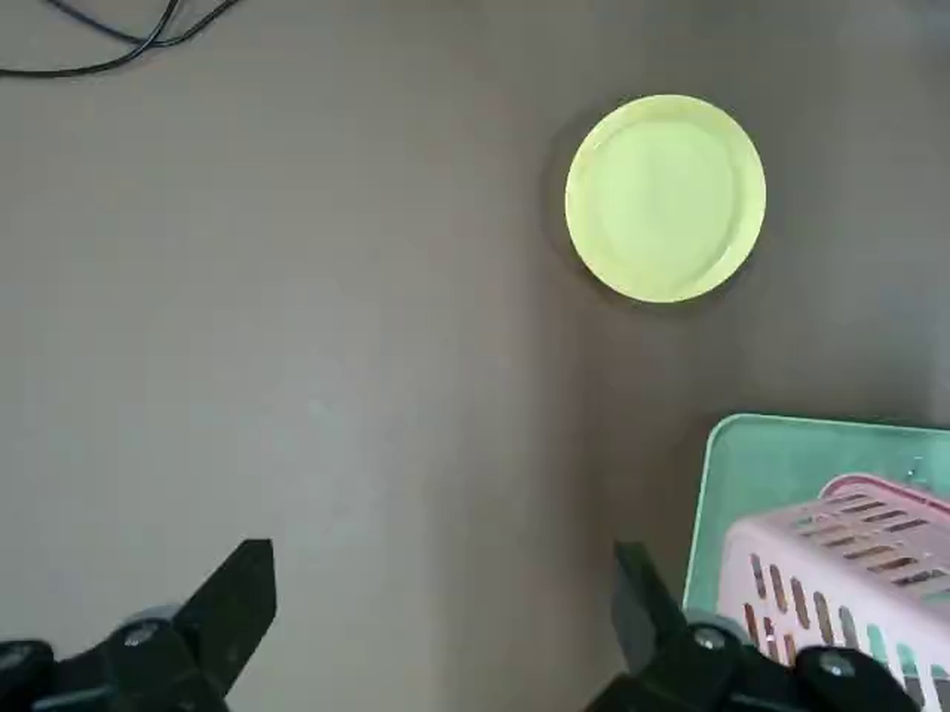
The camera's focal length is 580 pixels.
<question>How far do the fingertips need to slide left or right to match up with the basket located at [846, 567]? A rough figure will do.</question>
<answer>20 cm to the right</answer>
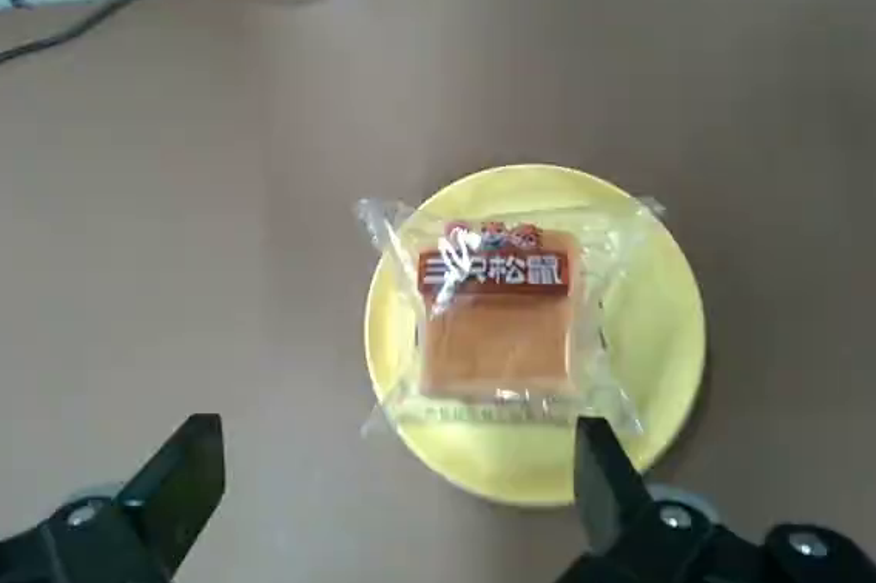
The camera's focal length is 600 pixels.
<question>How far do the fingertips need to slide left or right to match up with the yellow plate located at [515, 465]? A rough figure will do.</question>
<answer>5 cm to the right</answer>
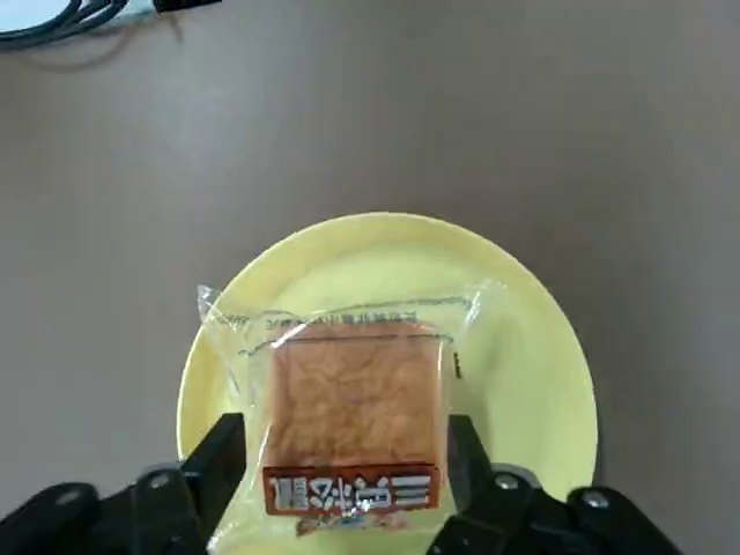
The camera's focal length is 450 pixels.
<question>How far do the fingertips need to slide left or right to match up with the yellow plate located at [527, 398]? A rough figure will do.</question>
<answer>8 cm to the right</answer>
